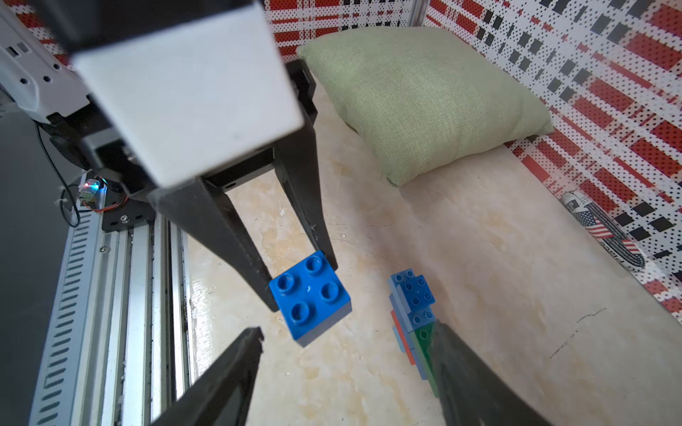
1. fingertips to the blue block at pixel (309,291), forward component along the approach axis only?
Approximately 0.029 m.
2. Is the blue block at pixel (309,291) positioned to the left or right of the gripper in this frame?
Left.
